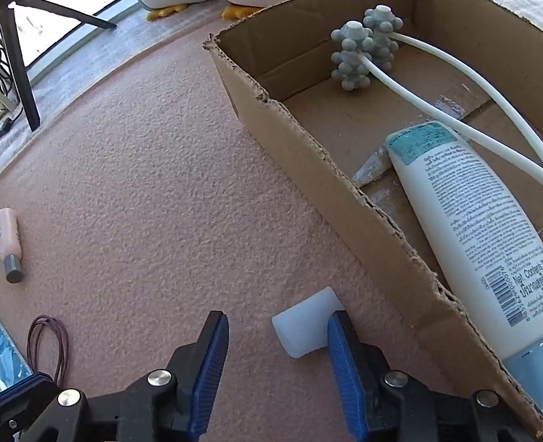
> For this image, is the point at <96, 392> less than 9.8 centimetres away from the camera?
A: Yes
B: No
B
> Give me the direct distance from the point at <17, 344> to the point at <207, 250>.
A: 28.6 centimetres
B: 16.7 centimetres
B
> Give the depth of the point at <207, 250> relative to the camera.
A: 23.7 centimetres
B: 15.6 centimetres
B
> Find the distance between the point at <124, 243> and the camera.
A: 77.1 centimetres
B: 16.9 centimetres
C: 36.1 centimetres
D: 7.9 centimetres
B
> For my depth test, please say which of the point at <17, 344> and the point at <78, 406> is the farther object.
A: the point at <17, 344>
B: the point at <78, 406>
A
